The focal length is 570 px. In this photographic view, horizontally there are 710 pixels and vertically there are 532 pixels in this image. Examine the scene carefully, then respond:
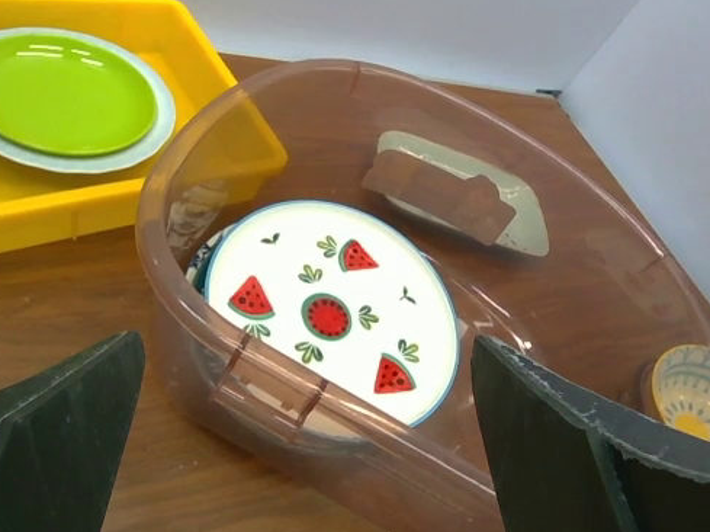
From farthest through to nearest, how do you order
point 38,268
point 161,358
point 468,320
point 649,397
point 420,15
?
point 420,15, point 468,320, point 649,397, point 38,268, point 161,358

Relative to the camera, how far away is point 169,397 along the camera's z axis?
1.287 ft

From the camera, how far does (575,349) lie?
543 mm

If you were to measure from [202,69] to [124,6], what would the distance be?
0.096 meters

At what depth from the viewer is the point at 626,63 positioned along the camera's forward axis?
0.921m

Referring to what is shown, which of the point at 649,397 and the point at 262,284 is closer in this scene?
the point at 262,284

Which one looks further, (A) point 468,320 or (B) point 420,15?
(B) point 420,15

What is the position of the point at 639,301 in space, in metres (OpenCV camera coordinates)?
(0.243, 0.030, 0.490)

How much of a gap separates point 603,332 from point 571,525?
471 mm

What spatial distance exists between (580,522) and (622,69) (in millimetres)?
1004

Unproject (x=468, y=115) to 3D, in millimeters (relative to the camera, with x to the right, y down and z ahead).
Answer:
(98, -130, 490)

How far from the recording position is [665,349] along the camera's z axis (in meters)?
0.469

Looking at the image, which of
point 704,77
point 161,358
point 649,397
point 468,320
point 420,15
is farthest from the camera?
point 704,77

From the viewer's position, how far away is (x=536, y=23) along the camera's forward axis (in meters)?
0.849

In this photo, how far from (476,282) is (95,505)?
50.5 cm

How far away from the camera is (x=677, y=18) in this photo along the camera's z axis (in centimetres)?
85.0

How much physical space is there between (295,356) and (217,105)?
7.17 inches

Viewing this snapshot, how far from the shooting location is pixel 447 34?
801 millimetres

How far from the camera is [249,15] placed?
26.03 inches

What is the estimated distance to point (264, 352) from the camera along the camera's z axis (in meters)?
0.265

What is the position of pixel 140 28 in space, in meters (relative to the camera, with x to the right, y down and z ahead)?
(-0.220, -0.243, 0.564)

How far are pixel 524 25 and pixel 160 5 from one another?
0.543 meters

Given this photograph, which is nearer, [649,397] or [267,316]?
[267,316]
